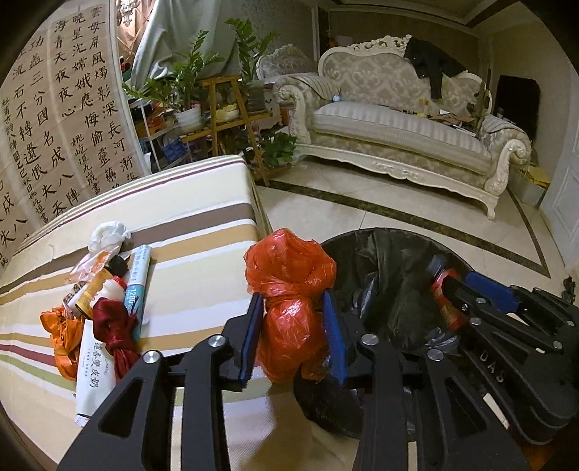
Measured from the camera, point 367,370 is 6.4 cm away.
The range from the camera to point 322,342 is 10.4 cm.
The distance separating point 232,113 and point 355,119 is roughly 74.1 cm.
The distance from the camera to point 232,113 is 103.3 cm.
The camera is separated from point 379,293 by 27.5 cm.
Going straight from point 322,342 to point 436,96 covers 197.8 cm.
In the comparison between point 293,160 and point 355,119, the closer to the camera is point 355,119.
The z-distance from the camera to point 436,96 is 118.9 cm.
